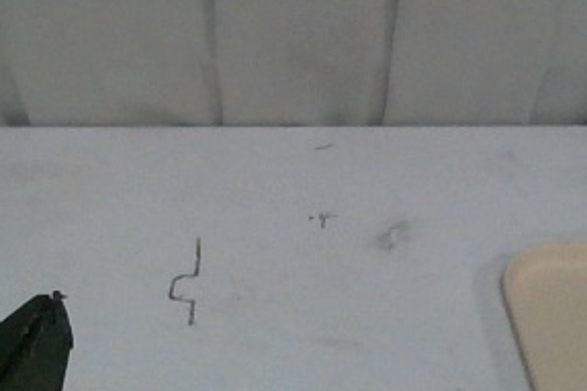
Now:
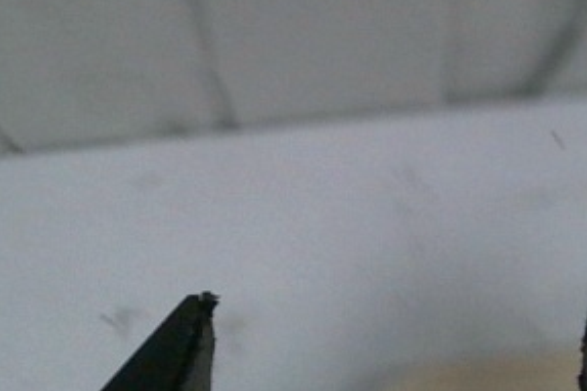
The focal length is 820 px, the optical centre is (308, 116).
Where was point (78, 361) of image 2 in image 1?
[295, 237]
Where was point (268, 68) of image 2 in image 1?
[432, 64]
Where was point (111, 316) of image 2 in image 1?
[316, 217]
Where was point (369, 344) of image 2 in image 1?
[495, 242]
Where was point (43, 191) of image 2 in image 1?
[248, 147]
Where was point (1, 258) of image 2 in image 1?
[225, 181]
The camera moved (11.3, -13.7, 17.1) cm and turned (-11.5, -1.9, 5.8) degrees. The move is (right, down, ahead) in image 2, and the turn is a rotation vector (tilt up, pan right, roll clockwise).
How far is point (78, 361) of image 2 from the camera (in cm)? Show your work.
In image 1: (295, 237)
Lens distortion: small
Corrected for the turn = (295, 237) rotated by (11.5, 1.9, -5.8) degrees = (326, 71)
Shift in y = 71 − 361 = -290 px
Pixels from centre = 71 − 116 = -45 px
Depth = (focal length × move down − pixels from centre × move ahead) ÷ shift = (820 × (-13.7) − (-45) × 17.1) ÷ (-290) = (-11234 − (-769.5)) ÷ (-290) = -10464.5 ÷ (-290) = 36.1 cm
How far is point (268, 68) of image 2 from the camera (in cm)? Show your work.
In image 1: (432, 64)
Lens distortion: small
Corrected for the turn = (432, 64) rotated by (11.5, 1.9, -5.8) degrees = (450, -121)
Shift in y = -121 − 68 = -189 px
Pixels from centre = -121 − 116 = -237 px
Depth = (focal length × move down − pixels from centre × move ahead) ÷ shift = (820 × (-13.7) − (-237) × 17.1) ÷ (-189) = (-11234 − (-4052.7)) ÷ (-189) = -7181.3 ÷ (-189) = 38.0 cm
